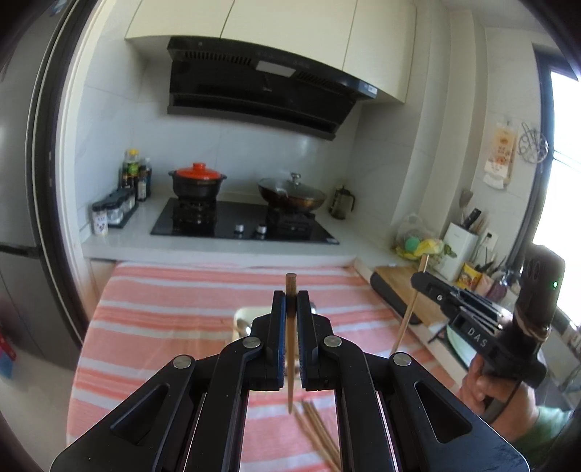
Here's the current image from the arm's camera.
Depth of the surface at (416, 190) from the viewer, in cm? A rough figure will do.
About 97 centimeters
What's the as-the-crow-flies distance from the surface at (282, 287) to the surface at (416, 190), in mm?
About 812 millimeters
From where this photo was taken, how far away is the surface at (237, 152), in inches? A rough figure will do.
About 44 inches
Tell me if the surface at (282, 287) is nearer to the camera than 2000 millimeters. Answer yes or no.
Yes
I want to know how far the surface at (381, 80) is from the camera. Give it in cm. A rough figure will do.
About 78 centimeters
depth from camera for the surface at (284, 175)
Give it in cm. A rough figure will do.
About 125 centimeters
